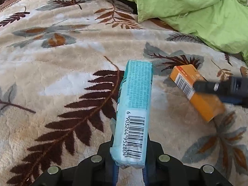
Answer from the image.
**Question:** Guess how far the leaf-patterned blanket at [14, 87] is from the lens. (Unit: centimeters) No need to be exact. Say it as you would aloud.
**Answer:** Fourteen centimetres

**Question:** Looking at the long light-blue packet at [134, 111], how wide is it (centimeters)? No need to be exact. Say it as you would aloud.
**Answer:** Two centimetres

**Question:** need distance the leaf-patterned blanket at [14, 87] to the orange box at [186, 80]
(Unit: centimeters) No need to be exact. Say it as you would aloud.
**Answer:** Twenty-five centimetres

